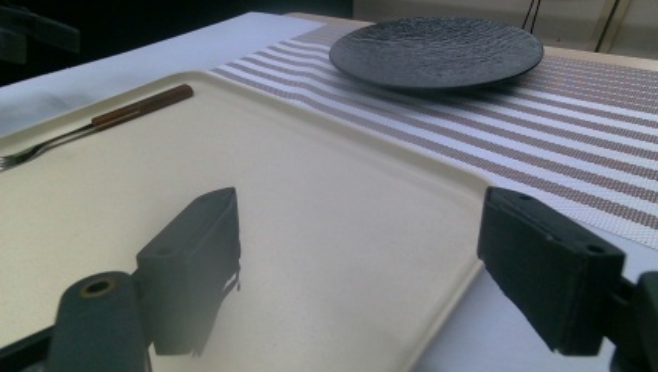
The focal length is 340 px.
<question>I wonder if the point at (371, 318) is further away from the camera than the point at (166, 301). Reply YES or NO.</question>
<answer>YES.</answer>
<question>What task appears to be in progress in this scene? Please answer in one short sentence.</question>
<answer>The gripper appears to be handling tableware, possibly to set or clear a table.</answer>
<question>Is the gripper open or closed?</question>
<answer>The gripper is open.</answer>
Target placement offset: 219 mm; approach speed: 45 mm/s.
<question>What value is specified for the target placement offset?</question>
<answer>219 mm</answer>
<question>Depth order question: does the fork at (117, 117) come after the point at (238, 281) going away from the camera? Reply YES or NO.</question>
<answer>YES.</answer>
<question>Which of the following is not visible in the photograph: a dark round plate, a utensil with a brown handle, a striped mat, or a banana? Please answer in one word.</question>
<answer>Banana</answer>
